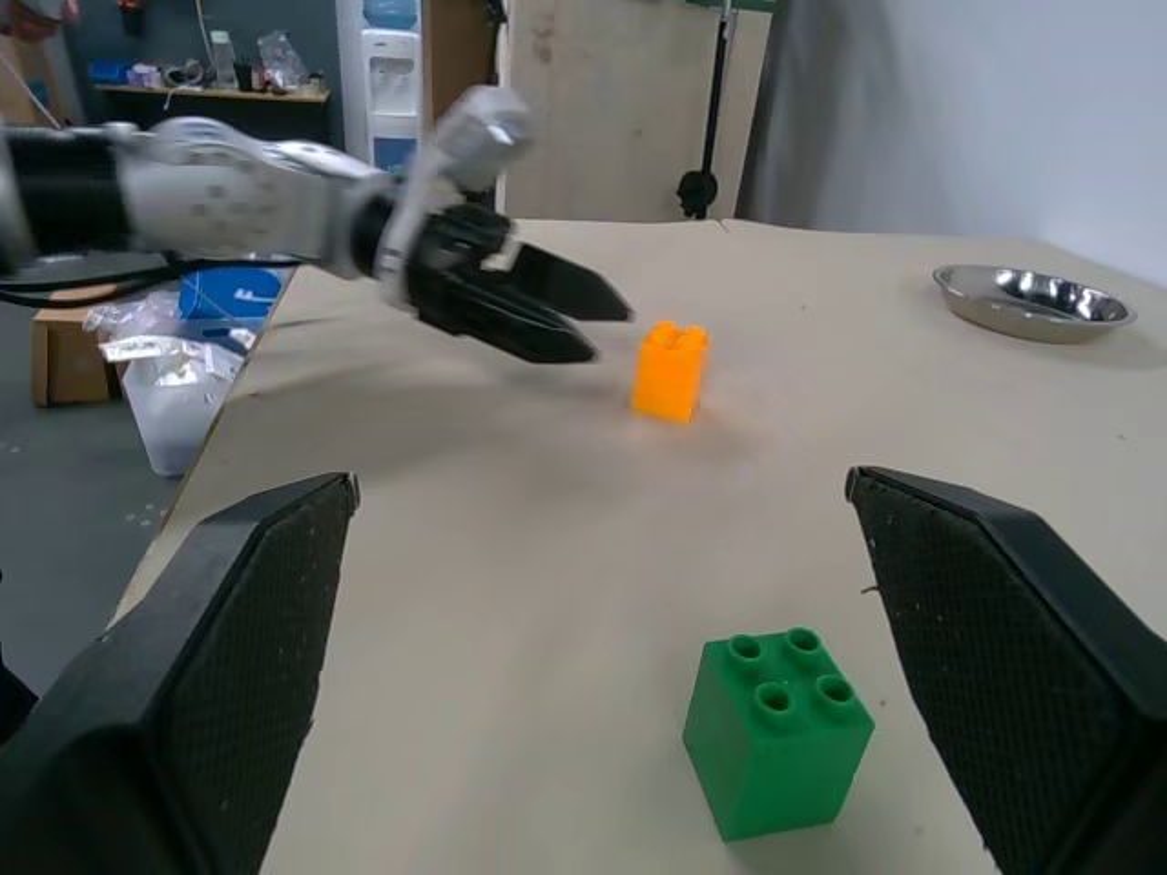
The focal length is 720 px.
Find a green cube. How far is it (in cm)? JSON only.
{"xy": [777, 728], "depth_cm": 16.8}
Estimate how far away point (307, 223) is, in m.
0.370
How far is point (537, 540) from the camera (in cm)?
28.2
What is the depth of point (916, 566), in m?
0.086
